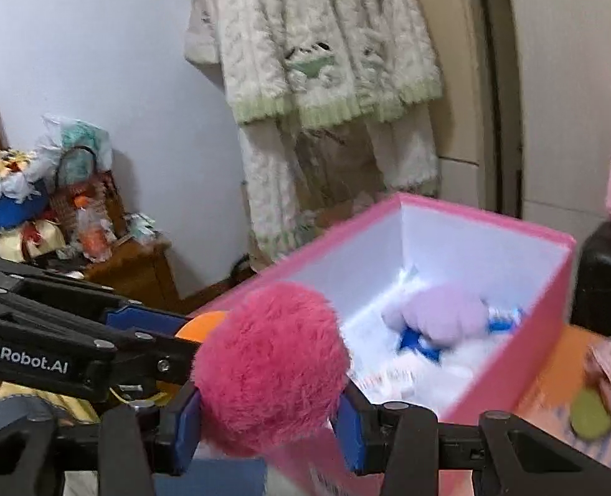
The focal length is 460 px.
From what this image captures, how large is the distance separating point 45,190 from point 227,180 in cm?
68.9

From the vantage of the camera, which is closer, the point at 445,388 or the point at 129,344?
the point at 129,344

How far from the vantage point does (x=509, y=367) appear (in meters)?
0.293

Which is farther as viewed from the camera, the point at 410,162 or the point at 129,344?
the point at 410,162

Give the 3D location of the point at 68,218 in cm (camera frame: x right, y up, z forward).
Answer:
(-64.8, 9.0, 116.3)

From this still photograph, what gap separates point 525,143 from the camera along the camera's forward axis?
1.004m

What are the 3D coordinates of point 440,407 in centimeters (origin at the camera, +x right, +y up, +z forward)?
(10.6, -12.1, 33.3)

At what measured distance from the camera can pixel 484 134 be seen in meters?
1.199

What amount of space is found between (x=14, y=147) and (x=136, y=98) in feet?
1.386

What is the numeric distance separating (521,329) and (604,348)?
0.071 metres

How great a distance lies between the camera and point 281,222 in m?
1.123

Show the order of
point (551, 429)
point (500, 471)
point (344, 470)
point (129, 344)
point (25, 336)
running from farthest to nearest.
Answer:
point (551, 429) > point (344, 470) > point (129, 344) > point (25, 336) > point (500, 471)

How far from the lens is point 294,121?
3.372 ft

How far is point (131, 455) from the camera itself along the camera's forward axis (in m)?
0.071

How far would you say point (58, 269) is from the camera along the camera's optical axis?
1079 millimetres

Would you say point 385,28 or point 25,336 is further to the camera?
point 385,28

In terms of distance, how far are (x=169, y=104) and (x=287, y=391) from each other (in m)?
1.504

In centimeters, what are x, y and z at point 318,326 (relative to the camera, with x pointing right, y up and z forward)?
(0.4, -2.2, 13.0)

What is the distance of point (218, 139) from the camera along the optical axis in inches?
63.27

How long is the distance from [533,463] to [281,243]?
107.4 cm

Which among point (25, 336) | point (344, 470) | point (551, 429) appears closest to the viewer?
point (25, 336)

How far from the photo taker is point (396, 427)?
9.9 centimetres

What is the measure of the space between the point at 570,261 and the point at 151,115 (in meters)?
1.369
